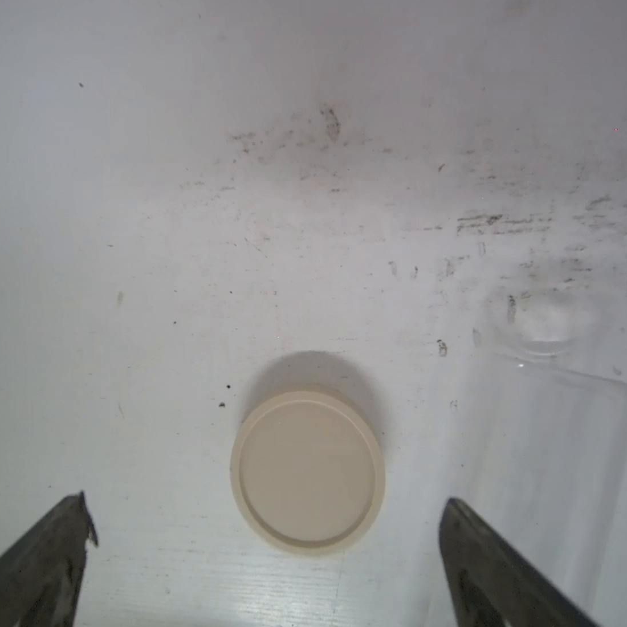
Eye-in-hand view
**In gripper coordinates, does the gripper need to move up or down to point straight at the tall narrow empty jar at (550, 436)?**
down

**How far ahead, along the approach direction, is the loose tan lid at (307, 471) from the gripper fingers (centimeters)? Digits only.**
8.1

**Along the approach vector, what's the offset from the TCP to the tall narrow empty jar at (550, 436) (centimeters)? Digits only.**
8.6

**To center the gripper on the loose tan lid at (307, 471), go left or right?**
right

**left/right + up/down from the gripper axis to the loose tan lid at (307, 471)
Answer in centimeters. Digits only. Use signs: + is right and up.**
(2.4, -7.6)

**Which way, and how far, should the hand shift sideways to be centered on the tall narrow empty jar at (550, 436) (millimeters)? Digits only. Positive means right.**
148

